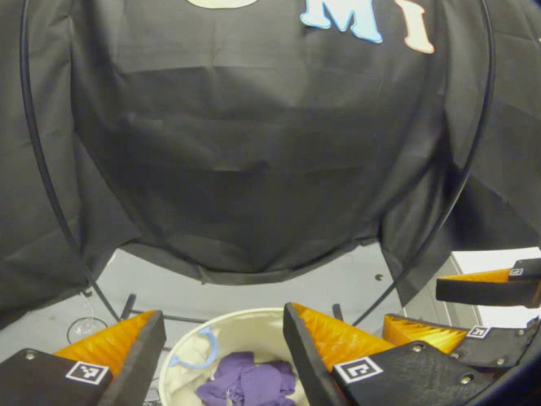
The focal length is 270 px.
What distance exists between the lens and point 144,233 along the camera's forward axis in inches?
43.68

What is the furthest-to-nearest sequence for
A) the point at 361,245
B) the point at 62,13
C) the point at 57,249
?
the point at 361,245 > the point at 57,249 > the point at 62,13

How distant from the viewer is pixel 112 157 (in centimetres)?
83.5

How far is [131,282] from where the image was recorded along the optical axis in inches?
43.34

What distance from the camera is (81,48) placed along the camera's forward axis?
0.617 meters

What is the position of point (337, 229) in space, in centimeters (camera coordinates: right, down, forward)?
(30.8, 13.8, 115.4)

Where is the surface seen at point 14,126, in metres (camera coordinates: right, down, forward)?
(-0.856, -0.280, 0.522)

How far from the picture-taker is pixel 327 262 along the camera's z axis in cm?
129.0

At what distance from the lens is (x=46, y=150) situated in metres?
0.677

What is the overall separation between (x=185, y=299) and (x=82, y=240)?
0.568 meters

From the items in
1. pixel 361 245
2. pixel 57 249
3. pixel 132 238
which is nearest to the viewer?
pixel 57 249

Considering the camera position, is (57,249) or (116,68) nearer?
(116,68)

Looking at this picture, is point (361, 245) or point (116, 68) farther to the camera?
point (361, 245)

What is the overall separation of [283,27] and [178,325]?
1.354m

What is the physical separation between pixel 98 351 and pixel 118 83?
874 millimetres

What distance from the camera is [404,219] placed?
46.73 inches

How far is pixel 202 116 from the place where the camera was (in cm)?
72.7

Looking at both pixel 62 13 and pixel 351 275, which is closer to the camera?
pixel 62 13

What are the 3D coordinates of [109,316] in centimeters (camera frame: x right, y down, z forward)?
(-72.0, 65.0, 96.3)

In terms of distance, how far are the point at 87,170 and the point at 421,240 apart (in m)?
1.516

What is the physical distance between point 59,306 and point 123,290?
1.321 feet

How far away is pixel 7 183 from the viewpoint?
1.825 feet

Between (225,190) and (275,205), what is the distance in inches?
7.76
